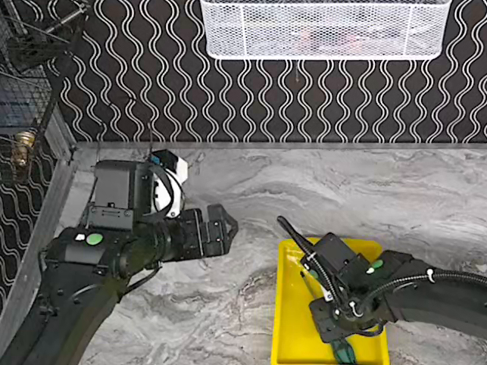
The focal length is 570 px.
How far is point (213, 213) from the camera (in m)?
0.74
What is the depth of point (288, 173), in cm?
119.7
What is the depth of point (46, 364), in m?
0.47
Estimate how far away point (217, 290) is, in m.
1.01
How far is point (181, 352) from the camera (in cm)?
93.8
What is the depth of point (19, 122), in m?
0.86
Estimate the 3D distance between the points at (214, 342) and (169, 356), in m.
0.08
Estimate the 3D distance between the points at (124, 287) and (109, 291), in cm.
3.6
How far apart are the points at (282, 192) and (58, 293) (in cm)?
66.5
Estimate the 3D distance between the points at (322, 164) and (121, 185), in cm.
63.4
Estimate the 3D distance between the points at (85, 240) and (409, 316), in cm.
36.1
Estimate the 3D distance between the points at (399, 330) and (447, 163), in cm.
41.6
